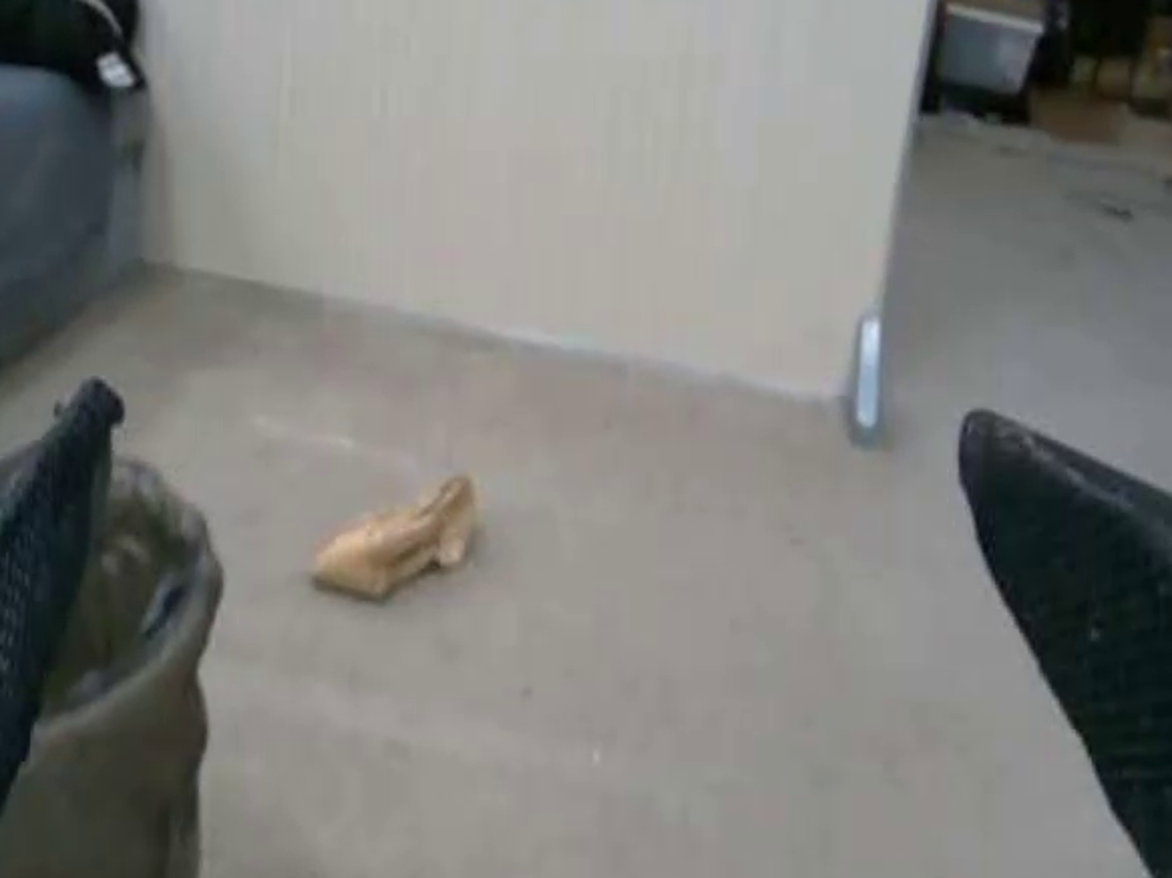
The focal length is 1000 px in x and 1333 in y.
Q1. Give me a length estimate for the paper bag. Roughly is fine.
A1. 8 in

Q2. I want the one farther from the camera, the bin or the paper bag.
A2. the paper bag

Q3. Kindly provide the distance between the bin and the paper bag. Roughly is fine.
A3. 23 in

